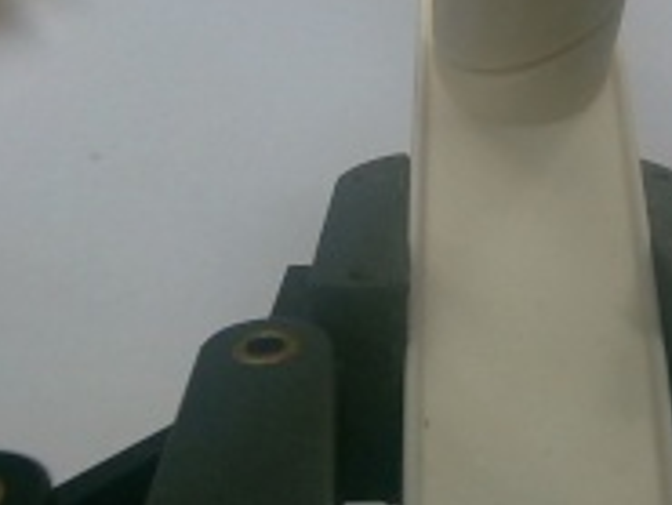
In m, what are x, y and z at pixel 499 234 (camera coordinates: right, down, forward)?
(0.018, -0.002, 0.086)

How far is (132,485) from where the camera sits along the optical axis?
0.238 feet

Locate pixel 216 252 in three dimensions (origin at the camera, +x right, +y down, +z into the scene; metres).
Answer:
(-0.034, 0.000, 0.241)

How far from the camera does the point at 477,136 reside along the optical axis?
0.094 meters

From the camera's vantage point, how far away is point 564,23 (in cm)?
8.5

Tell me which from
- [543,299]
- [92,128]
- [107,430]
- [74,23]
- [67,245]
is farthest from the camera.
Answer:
[74,23]

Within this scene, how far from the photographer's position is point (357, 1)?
1.010 feet

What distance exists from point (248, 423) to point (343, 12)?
0.859ft

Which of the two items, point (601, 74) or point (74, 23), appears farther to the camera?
point (74, 23)

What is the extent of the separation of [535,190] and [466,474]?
0.033 meters

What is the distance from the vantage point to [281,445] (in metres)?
0.063

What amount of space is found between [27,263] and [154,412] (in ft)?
0.242

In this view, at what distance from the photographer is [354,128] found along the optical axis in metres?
0.262

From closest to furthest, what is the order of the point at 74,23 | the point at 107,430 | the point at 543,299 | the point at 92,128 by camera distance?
the point at 543,299 → the point at 107,430 → the point at 92,128 → the point at 74,23

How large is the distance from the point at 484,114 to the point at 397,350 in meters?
0.032

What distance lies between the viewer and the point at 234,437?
6.5cm

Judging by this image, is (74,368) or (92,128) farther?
(92,128)

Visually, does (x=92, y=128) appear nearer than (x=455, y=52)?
No

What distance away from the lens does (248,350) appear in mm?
77

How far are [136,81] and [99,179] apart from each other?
50 millimetres

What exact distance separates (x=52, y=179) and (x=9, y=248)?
29 millimetres

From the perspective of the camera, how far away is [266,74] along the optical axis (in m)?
0.289

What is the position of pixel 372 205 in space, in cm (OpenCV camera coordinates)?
(0.5, -0.6, 9.7)
